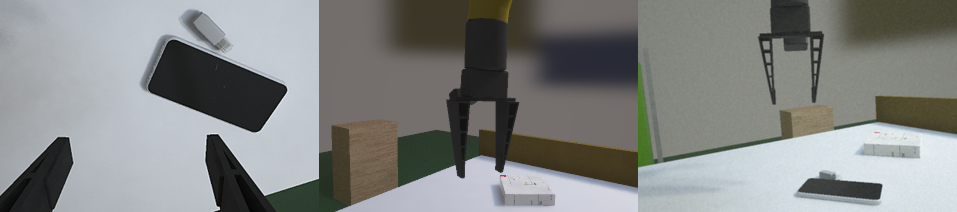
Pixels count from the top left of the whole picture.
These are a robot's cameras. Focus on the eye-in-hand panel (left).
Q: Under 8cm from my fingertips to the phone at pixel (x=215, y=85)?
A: no
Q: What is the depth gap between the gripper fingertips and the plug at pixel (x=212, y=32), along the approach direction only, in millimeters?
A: I'd say 141mm.
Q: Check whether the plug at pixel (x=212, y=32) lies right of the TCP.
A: yes
